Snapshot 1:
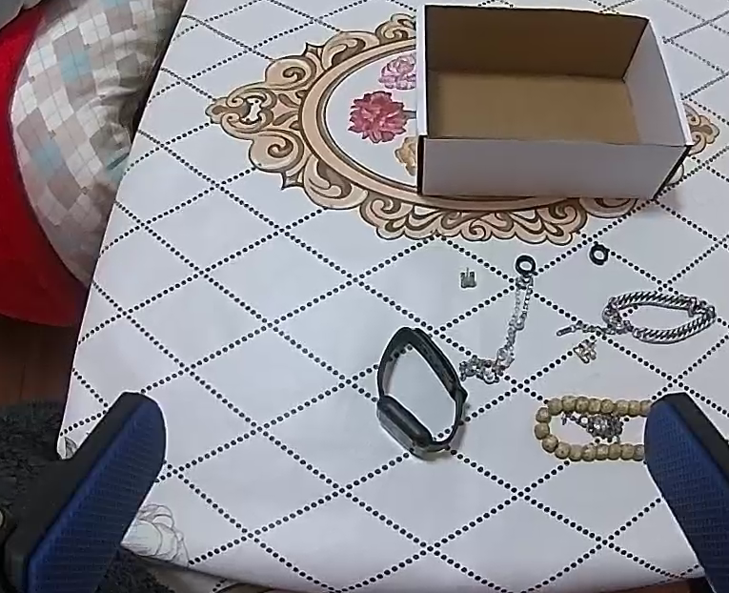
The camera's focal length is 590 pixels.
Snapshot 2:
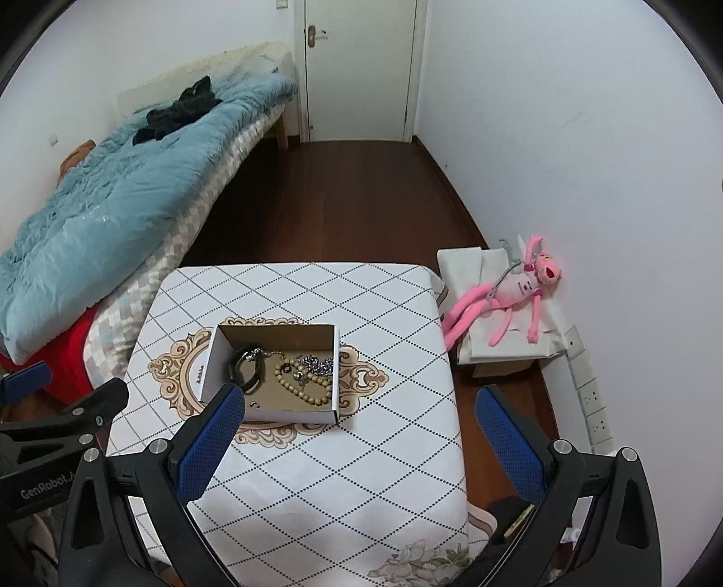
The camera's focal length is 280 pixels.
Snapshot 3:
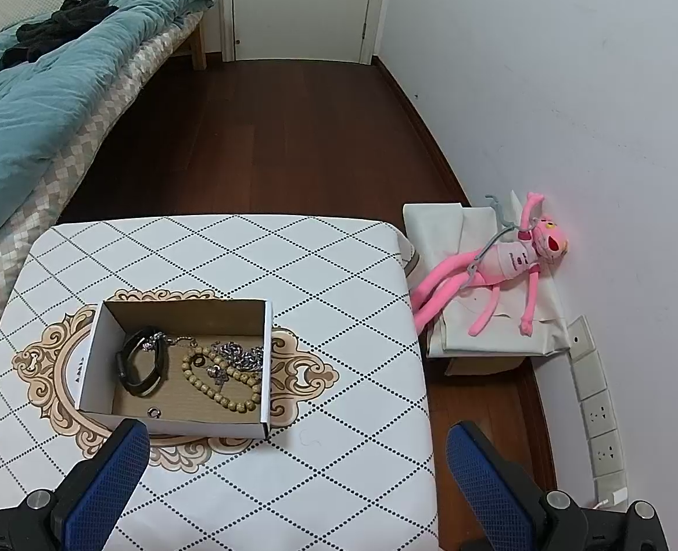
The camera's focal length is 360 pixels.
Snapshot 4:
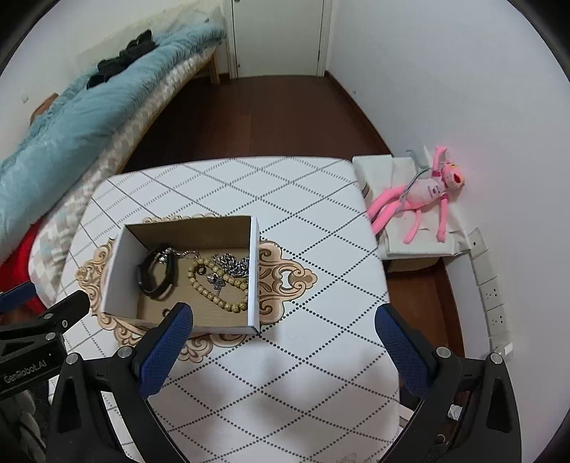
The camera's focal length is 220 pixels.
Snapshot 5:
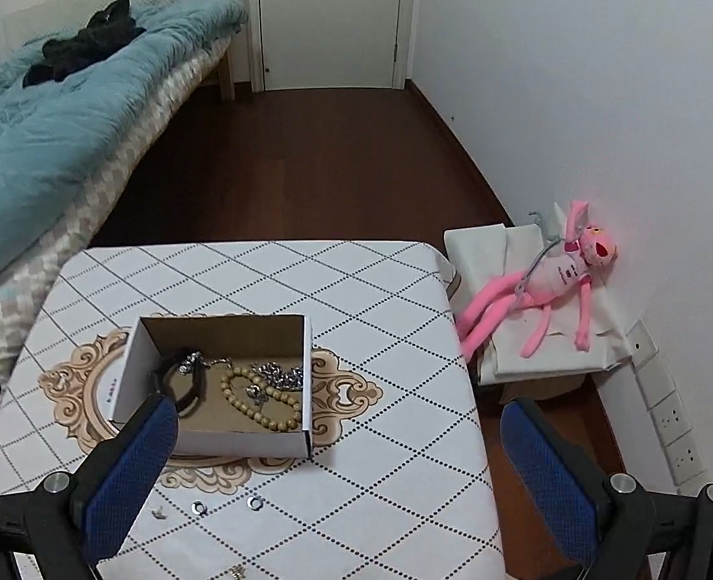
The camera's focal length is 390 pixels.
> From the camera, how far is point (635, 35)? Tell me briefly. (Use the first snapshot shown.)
About 0.380 m from the camera.
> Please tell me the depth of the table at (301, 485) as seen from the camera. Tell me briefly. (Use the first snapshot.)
0.345 m or so.
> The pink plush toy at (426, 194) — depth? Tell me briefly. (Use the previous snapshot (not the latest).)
Maybe 0.606 m.
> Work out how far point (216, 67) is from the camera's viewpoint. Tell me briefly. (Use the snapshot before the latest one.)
The camera is 1.496 m from point (216, 67).
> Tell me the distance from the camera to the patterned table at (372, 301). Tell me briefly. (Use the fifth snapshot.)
Depth: 0.482 m.
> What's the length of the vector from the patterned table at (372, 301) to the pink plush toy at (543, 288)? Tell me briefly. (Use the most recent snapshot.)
About 0.514 m.
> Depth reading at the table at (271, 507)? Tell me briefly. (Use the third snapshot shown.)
Estimated at 0.283 m.
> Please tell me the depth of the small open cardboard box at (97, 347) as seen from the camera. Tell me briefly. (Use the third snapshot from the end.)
About 0.288 m.
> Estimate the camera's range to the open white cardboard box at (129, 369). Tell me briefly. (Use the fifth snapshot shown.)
Roughly 0.322 m.
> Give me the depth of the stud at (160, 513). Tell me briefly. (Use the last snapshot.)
It's roughly 0.290 m from the lens.
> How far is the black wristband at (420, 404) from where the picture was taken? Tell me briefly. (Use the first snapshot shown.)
Looks like 0.356 m.
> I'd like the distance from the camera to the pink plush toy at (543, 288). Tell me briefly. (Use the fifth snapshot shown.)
It's 0.805 m away.
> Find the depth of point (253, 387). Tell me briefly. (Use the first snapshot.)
Point (253, 387) sits about 0.366 m away.
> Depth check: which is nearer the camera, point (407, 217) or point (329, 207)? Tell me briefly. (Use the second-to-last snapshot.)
Point (329, 207) is closer.
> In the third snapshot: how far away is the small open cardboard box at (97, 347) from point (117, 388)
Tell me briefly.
roughly 0.061 m
